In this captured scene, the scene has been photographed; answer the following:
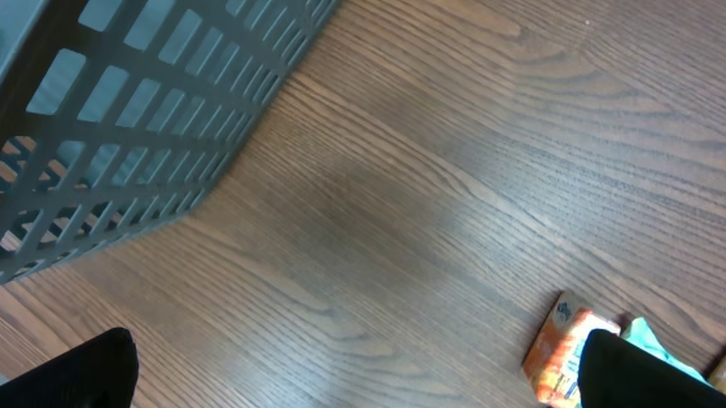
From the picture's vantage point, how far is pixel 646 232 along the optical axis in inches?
13.16

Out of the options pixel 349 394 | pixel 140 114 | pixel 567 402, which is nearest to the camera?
pixel 140 114

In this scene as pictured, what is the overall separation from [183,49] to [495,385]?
339 mm

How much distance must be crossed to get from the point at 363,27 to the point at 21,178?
0.28 meters

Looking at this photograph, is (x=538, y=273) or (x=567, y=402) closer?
(x=567, y=402)

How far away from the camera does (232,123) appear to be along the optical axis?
318 millimetres

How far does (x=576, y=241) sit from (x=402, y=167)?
152mm

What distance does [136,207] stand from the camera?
10.32 inches

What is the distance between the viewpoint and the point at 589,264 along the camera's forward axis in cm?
34.1

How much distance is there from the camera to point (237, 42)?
9.43 inches

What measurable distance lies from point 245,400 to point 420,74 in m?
0.34

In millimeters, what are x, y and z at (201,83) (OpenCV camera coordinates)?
(-91, -68, 233)

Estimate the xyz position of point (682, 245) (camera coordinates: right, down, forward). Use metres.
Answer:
(0.248, 0.032, 0.331)

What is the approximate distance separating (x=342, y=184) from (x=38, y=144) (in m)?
0.24

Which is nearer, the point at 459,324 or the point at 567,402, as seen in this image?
the point at 567,402

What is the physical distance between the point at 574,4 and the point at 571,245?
19.2cm

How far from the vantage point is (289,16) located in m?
0.28

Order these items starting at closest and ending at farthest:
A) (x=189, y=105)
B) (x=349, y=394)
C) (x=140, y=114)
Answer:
(x=140, y=114)
(x=189, y=105)
(x=349, y=394)

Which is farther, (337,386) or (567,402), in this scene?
(337,386)

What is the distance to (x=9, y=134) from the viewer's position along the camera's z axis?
0.454ft

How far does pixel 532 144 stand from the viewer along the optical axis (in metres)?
0.34

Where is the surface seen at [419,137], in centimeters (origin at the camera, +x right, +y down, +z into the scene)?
(4.7, -5.6, 35.7)

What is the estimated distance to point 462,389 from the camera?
0.36 m
